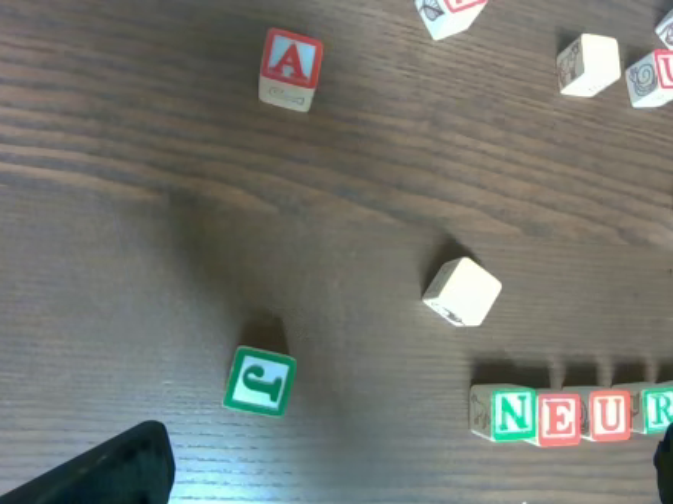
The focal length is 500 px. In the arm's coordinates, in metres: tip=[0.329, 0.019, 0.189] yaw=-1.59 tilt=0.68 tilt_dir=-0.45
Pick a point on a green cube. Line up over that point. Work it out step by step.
Green cube: pixel (262, 373)
Where the gripper would land: (293, 383)
Offset right in the image ≈ -0.019 m
Offset up in the image ≈ 0.007 m
Image right, in the arm's axes = (cos(yaw), sin(yaw)) = (cos(-1.59), sin(-1.59)) = (-0.019, -1.000)
Image up, in the arm's axes = (-sin(yaw), cos(yaw)) = (1.000, -0.019)
Move = offset right × image right + offset up × image up = -0.019 × (-0.019, -1.000) + 0.007 × (1.000, -0.019) = (0.007, 0.019) m
Goal = tip + move = (0.329, 0.019) + (0.007, 0.019) = (0.336, 0.038) m
Distance to move = √(0.007² + 0.019²) = 0.02025 m
Lined up to begin with (within 0.02 m)? 0.02025 ≥ 0.02, so no
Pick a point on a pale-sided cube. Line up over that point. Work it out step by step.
Pale-sided cube: pixel (588, 61)
Where the gripper would land: (293, 383)
Offset right in the image ≈ 0.180 m
Offset up in the image ≈ 0.213 m
Image right, in the arm's axes = (cos(yaw), sin(yaw)) = (cos(-1.59), sin(-1.59)) = (-0.019, -1.000)
Image up, in the arm's axes = (-sin(yaw), cos(yaw)) = (1.000, -0.019)
Move = offset right × image right + offset up × image up = 0.180 × (-0.019, -1.000) + 0.213 × (1.000, -0.019) = (0.210, -0.184) m
Goal = tip + move = (0.329, 0.019) + (0.210, -0.184) = (0.539, -0.165) m
Distance to move = √(0.210² + (-0.184)²) = 0.279 m
Lined up to begin with (within 0.02 m)? 0.279 ≥ 0.02, so no
